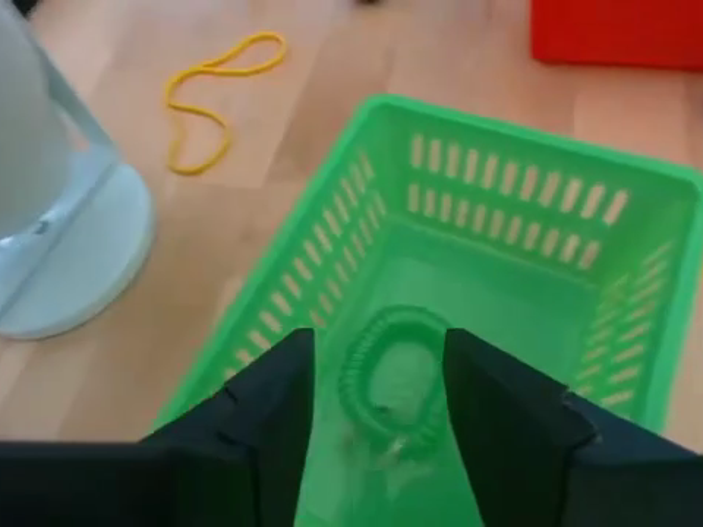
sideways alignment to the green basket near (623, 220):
Right by 3 in.
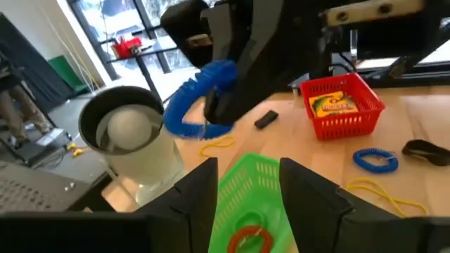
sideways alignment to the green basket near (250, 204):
Right by 1 in.
